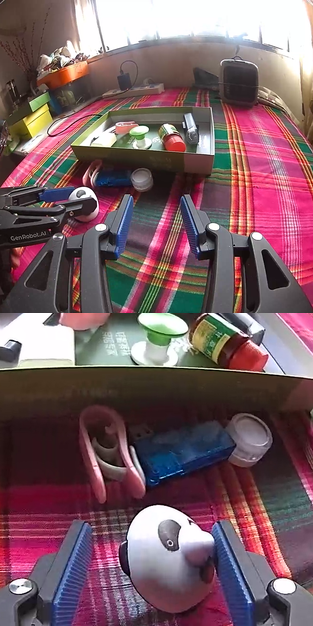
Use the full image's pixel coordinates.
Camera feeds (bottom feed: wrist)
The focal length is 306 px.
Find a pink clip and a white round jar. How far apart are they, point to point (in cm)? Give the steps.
Pink clip: at (108, 457), depth ≈ 14.0 cm
White round jar: at (248, 439), depth ≈ 15.9 cm
Offset across the image ≈ 7.3 cm
Depth offset = 15.9 - 14.0 = 1.9 cm
Distance = √(offset across the image² + depth offset²) = √(7.3² + 1.9²) = 7.5 cm
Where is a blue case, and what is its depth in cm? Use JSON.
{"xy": [182, 452], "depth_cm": 14.9}
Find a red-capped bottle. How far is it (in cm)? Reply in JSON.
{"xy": [224, 343], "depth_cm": 20.1}
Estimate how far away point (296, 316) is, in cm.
36.2
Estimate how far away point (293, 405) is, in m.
0.204
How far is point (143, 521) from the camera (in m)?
0.112
